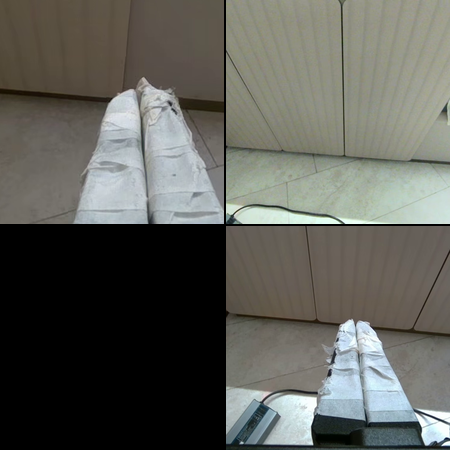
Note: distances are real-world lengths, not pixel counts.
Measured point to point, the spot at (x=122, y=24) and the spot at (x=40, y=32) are 16 cm apart.
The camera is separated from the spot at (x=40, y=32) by 72 cm.
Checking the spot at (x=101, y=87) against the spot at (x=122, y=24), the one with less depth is the spot at (x=122, y=24).
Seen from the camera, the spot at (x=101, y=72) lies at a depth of 80 cm.
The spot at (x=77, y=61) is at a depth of 78 cm.
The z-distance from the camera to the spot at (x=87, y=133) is 86 cm.
